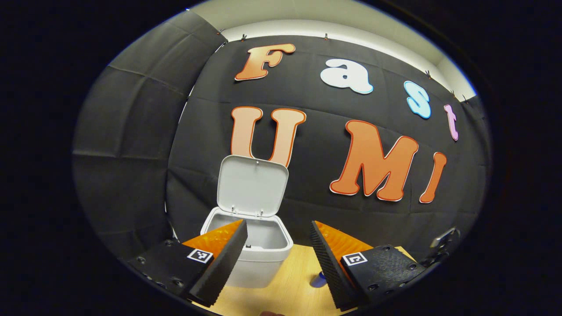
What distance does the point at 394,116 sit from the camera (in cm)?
44.3

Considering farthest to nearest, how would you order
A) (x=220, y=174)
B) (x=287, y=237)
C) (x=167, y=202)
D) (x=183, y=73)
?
(x=167, y=202) → (x=183, y=73) → (x=220, y=174) → (x=287, y=237)

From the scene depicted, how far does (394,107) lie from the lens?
441 millimetres

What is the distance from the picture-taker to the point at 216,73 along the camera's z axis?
0.63 meters

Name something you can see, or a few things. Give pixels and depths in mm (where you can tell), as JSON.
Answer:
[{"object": "blue can", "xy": [318, 278]}, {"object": "white desktop bin", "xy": [259, 259], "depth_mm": 255}]

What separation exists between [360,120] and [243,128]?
1.712 ft

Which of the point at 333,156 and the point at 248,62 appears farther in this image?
the point at 248,62

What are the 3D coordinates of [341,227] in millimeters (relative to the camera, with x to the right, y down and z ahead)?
(288, 358, 550)

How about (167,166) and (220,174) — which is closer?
(220,174)

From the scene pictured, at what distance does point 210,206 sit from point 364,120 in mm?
878

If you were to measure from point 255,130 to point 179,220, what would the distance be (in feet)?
2.50

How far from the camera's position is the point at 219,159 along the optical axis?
65.9 centimetres

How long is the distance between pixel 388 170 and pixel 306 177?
0.36 metres

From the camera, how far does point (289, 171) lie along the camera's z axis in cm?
56.7

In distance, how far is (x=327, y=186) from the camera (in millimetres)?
534

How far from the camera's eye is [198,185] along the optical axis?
25.19 inches

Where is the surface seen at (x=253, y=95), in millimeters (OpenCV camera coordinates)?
(-136, -371, 622)

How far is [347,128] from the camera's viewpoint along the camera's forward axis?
49.8cm
